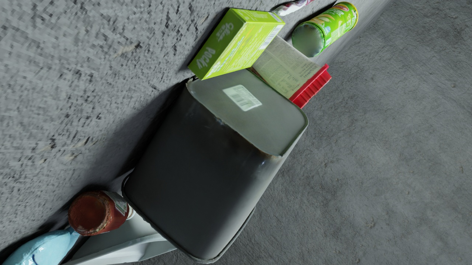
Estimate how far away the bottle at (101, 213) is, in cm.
53.0
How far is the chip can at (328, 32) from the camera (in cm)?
73.7
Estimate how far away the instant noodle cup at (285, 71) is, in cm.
58.6
